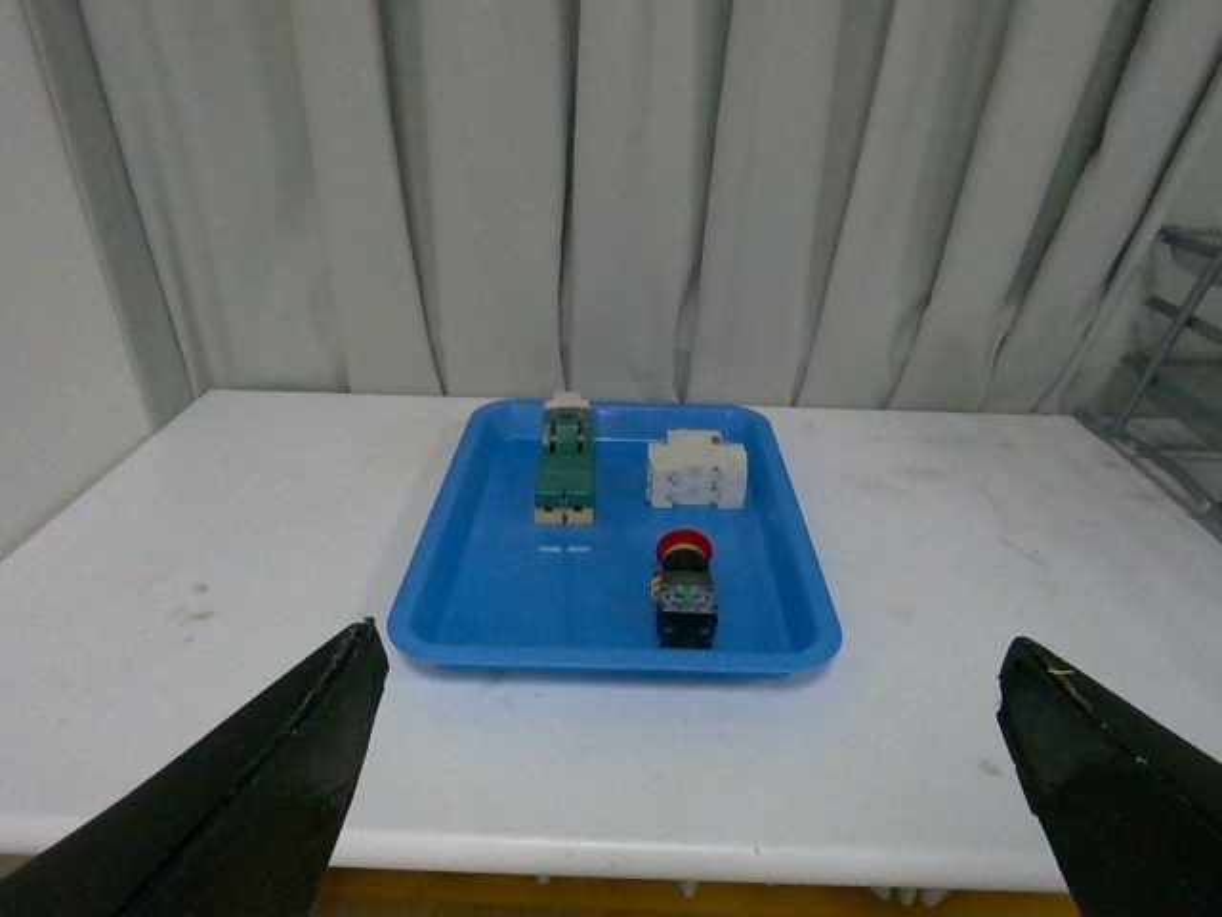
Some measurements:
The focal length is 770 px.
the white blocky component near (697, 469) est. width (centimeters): 7.4
